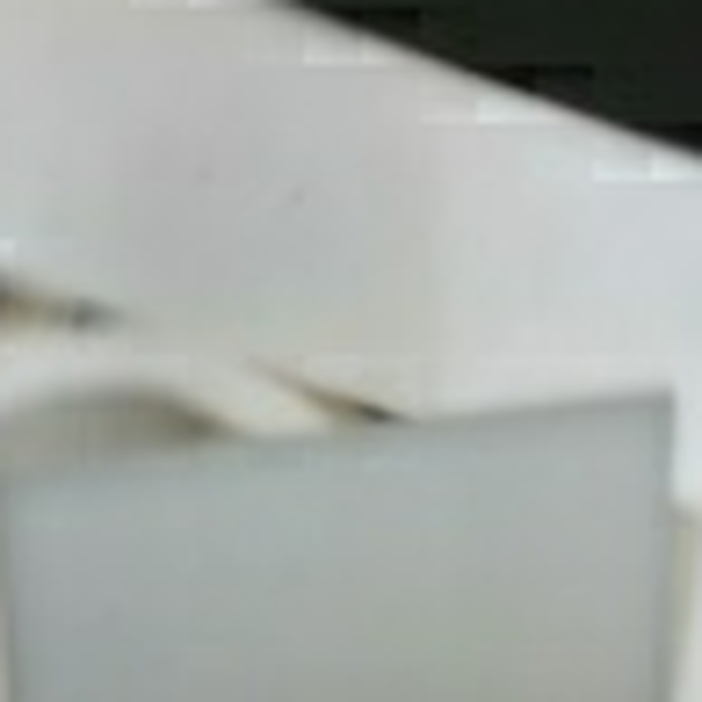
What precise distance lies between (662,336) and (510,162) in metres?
0.020

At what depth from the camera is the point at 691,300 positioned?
12.4cm

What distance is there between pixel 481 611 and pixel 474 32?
8.3 cm

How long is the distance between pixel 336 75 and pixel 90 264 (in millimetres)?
27

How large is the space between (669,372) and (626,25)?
3.6 centimetres

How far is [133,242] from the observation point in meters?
0.116

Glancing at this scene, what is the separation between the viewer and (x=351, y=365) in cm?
12.0

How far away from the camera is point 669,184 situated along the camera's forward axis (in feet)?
0.401

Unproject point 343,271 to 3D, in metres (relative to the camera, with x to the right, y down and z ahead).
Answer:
(-0.001, -0.005, 0.119)

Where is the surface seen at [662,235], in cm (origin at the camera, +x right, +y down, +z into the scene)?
(3.2, -0.7, 12.3)

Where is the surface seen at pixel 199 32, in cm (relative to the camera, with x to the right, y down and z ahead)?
(-1.5, -1.8, 11.4)

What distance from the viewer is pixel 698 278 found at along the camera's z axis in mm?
124

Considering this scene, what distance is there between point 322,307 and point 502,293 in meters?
0.019

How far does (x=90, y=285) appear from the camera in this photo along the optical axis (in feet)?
0.379

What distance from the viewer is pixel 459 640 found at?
0.239ft

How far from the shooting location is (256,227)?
0.117m

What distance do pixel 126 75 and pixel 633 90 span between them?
0.228 feet

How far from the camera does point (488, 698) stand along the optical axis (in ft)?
0.242
